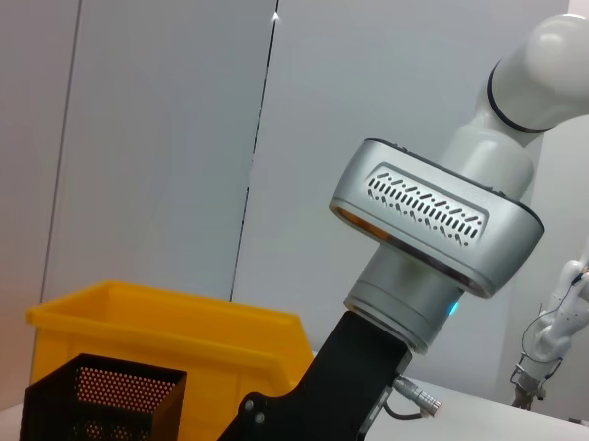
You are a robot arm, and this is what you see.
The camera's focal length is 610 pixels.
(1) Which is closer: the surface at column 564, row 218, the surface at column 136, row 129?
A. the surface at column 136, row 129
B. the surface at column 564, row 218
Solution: A
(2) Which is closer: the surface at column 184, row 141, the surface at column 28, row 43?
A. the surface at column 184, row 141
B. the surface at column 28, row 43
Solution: B
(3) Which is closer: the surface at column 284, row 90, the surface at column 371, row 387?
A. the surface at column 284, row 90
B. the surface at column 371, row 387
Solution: B
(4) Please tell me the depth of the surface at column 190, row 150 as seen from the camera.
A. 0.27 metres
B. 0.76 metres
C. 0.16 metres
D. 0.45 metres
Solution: B
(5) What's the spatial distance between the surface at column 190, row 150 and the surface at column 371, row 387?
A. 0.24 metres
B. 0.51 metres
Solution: B
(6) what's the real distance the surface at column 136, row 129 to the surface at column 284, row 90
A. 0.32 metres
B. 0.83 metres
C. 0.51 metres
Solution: A
